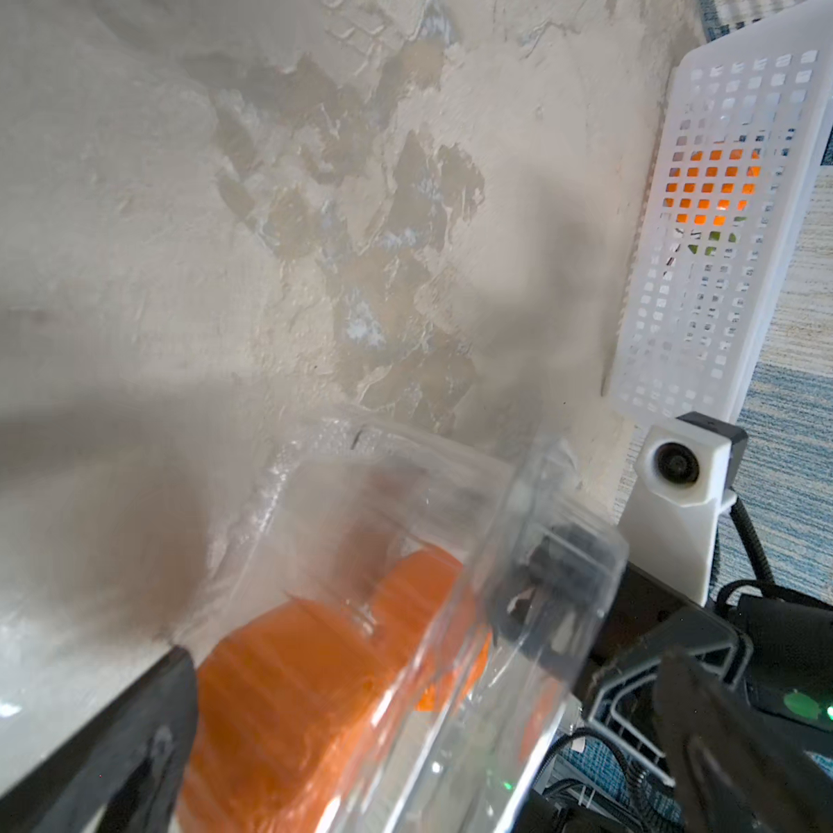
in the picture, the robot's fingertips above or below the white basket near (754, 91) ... below
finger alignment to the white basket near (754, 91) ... right by 0.225 meters and up by 0.124 meters
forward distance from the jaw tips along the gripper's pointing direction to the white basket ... 0.316 meters
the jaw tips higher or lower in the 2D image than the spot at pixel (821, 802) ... higher
